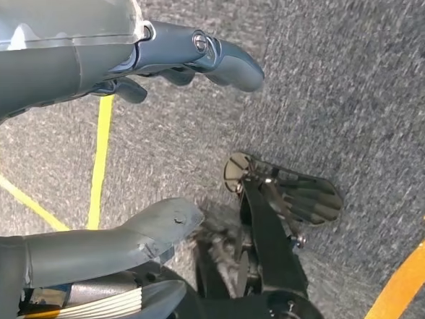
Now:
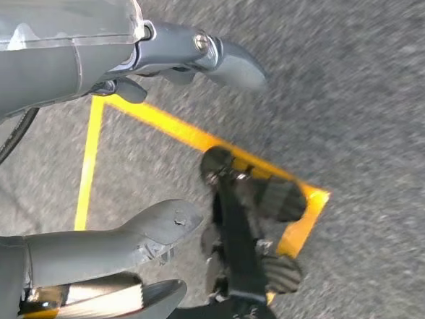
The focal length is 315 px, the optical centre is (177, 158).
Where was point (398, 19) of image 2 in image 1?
out of view
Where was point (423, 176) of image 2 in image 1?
[406, 99]
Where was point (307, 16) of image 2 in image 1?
out of view
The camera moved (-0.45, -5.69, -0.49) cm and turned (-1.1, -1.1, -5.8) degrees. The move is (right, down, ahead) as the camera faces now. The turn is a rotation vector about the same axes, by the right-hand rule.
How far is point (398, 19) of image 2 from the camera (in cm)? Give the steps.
Match in image 1: out of view, so can't triangulate
Depth ~ 28.3 cm
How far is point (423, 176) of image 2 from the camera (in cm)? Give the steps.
Match in image 1: (406, 99)
Lens distortion: small
With the camera's turn undone = (406, 99) rotated by (1.1, 1.1, 5.8) degrees = (421, 116)
Parallax in y = 116 - 176 = -60 px
Pixels from centre = 116 - 158 = -42 px
Depth = (focal length * move down - pixels from centre * move ahead) / parallax = (315 * (-5.69) - (-42) * (-0.49)) / (-60) = (-1792.35 - 20.58) / (-60) = -1812.93 / (-60) = 30.2 cm
